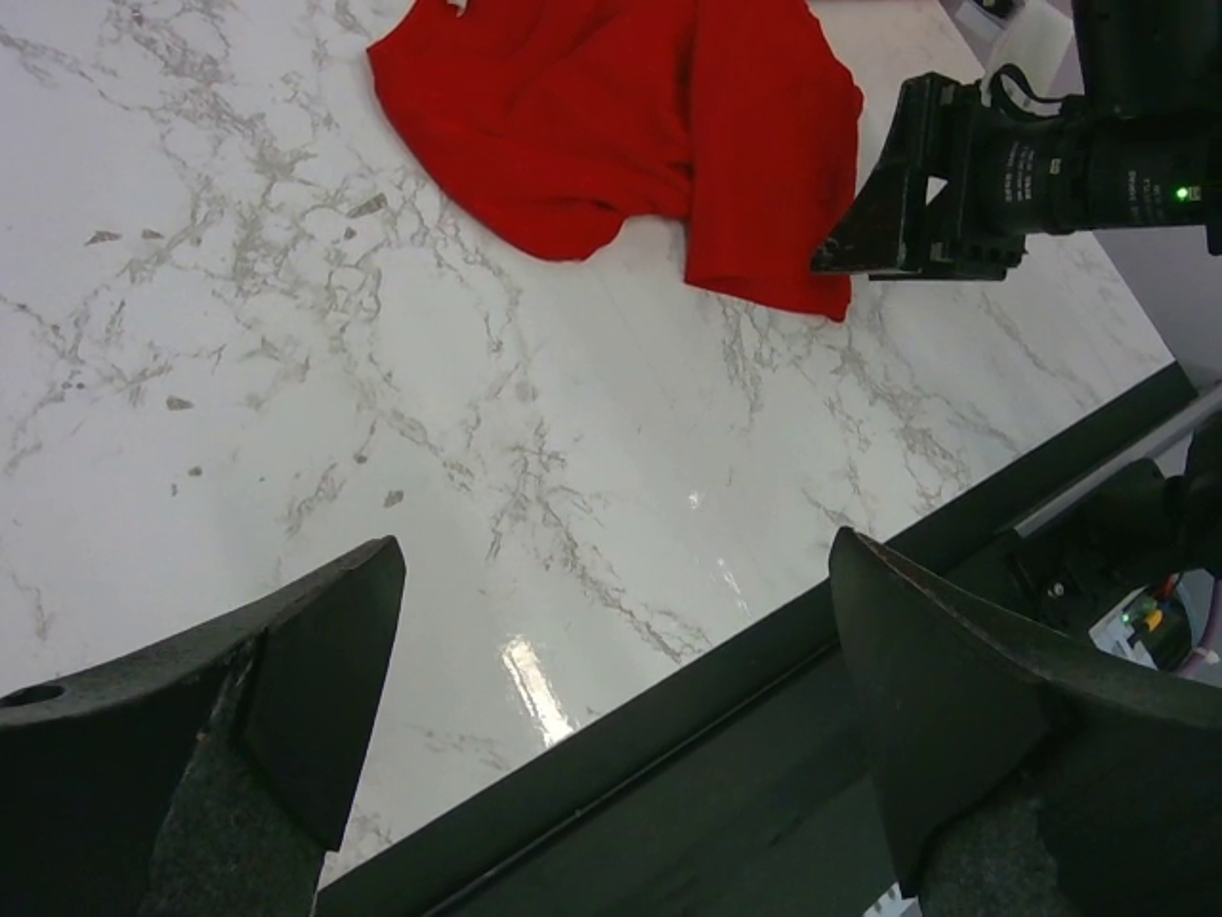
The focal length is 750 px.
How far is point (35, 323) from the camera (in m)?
0.327
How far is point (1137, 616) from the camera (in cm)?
53.1
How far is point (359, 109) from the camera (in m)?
0.430
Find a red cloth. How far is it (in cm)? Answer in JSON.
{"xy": [566, 119], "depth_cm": 45.2}
